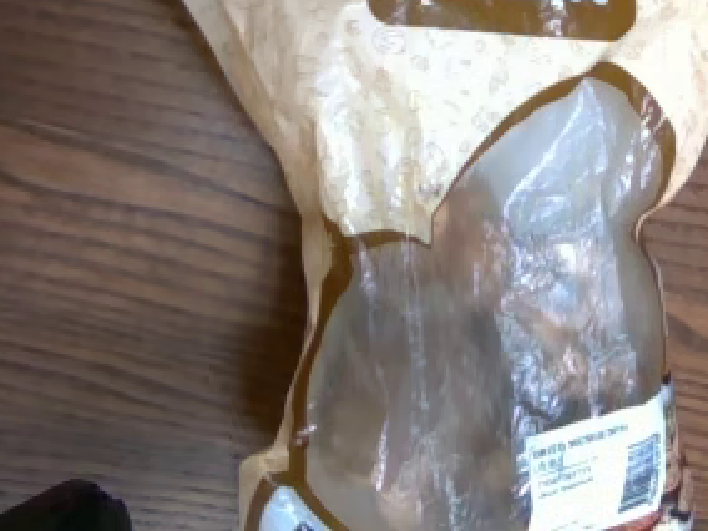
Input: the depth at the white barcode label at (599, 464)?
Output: 21.0 centimeters
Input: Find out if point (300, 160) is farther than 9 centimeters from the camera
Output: yes
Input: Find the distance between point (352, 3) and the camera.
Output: 17.2 centimeters
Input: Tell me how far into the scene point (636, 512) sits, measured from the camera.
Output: 21.9 centimeters
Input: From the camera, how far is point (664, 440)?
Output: 21.8 centimeters
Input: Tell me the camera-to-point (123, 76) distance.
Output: 20.9 centimeters
